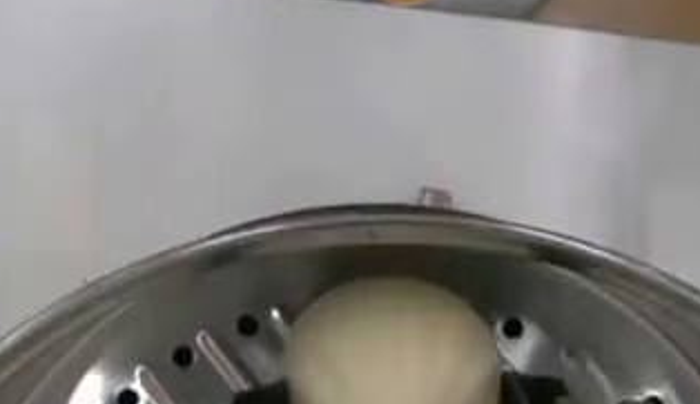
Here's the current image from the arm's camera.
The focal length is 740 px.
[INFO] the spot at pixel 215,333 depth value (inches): 9.6
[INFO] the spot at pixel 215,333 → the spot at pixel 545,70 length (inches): 9.2
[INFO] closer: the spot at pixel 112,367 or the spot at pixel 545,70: spot at pixel 112,367
